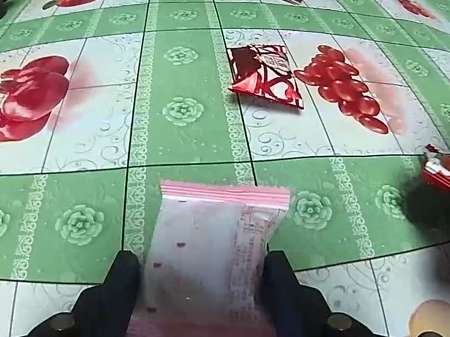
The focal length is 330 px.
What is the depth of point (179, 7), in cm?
27.0
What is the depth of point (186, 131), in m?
0.174
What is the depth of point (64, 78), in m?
0.205
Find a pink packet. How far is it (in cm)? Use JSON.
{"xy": [203, 268], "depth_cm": 12.0}
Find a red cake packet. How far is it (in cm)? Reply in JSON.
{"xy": [262, 73], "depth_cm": 18.1}
